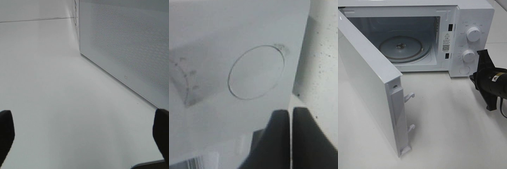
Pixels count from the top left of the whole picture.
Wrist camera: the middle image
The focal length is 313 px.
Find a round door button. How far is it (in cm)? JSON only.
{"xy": [256, 71], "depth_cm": 16.7}
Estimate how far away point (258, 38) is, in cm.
15.8
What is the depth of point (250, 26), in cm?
15.3
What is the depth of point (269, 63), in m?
0.169
